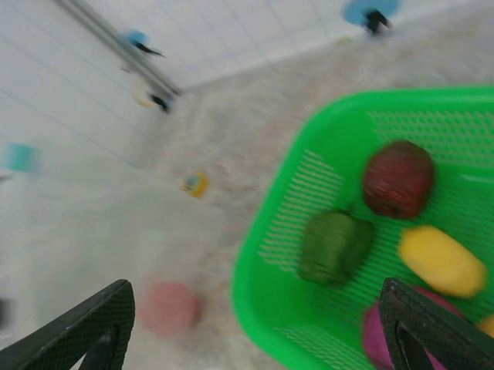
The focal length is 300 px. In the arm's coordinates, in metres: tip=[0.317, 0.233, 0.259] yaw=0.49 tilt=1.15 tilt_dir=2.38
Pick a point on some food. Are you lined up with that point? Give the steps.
Food: pixel (397, 179)
Going straight down, the gripper lands at: (418, 355)
Gap right in the picture ≈ 0.034 m, after correcting for the viewing angle (in raw pixels, the point is left of the landing spot)
Gap up in the picture ≈ 0.136 m
Picture right, in the arm's axes = (cos(yaw), sin(yaw)) = (cos(0.49), sin(0.49)) = (0.882, 0.471)
Picture up, in the arm's axes = (-sin(yaw), cos(yaw)) = (-0.471, 0.882)
Move = gap right × picture right + gap up × picture up = 0.034 × (0.882, 0.471) + 0.136 × (-0.471, 0.882) = (-0.034, 0.136) m
New position = tip + move = (0.317, 0.233) + (-0.034, 0.136) = (0.283, 0.369) m
Length of the move = √((-0.034)² + 0.136²) = 0.140 m
Lined up (within 0.02 m)? 0.140 ≥ 0.02, so no
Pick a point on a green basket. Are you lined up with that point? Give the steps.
Green basket: pixel (266, 254)
Going straight down, the gripper lands at: (418, 355)
Gap right in the picture ≈ -0.108 m
Gap up in the picture ≈ 0.094 m
Picture right, in the arm's axes = (cos(yaw), sin(yaw)) = (cos(0.49), sin(0.49)) = (0.882, 0.471)
Picture up, in the arm's axes = (-sin(yaw), cos(yaw)) = (-0.471, 0.882)
Move = gap right × picture right + gap up × picture up = -0.108 × (0.882, 0.471) + 0.094 × (-0.471, 0.882) = (-0.140, 0.032) m
New position = tip + move = (0.317, 0.233) + (-0.140, 0.032) = (0.177, 0.265) m
Length of the move = √((-0.140)² + 0.032²) = 0.144 m
Lined up (within 0.02 m)? 0.144 ≥ 0.02, so no
